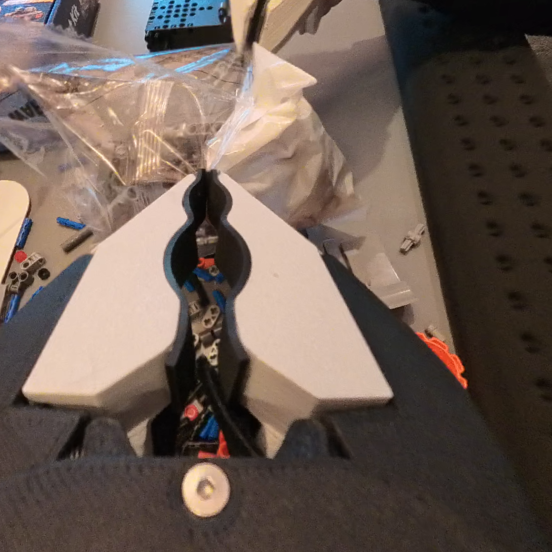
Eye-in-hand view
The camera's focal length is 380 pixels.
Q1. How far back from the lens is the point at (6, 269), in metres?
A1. About 0.245 metres

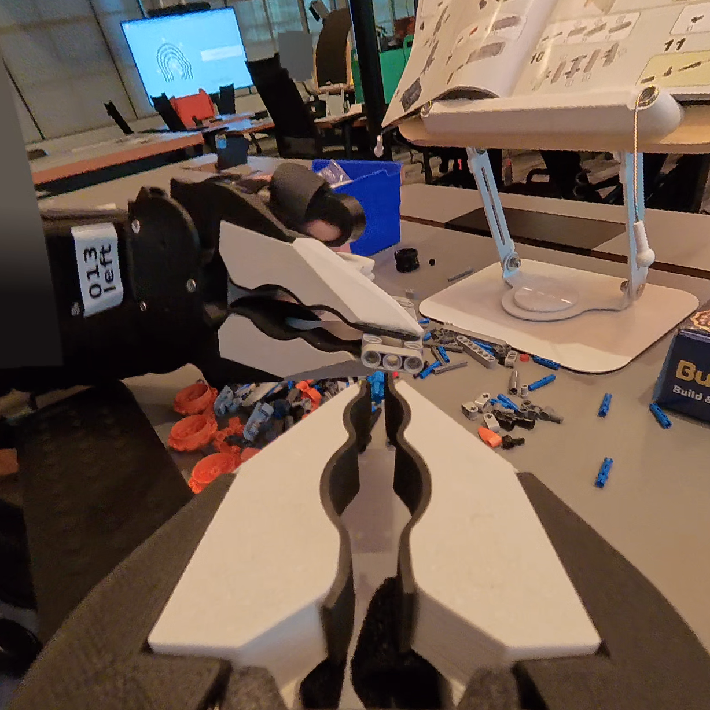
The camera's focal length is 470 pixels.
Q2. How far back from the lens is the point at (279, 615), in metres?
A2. About 0.062 metres

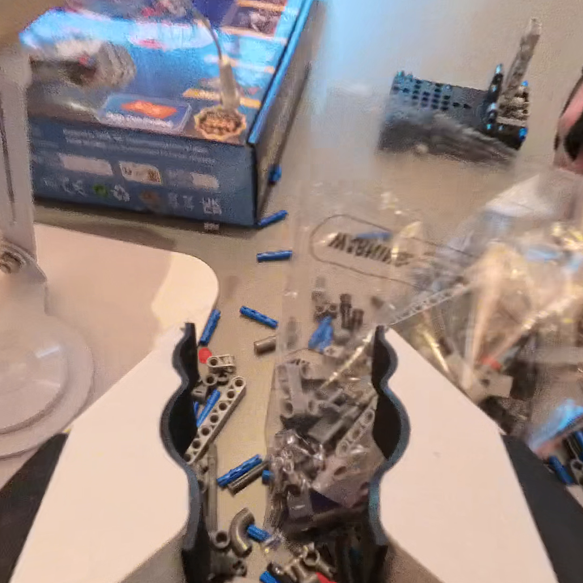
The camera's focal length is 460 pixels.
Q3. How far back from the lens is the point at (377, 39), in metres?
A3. About 0.508 metres

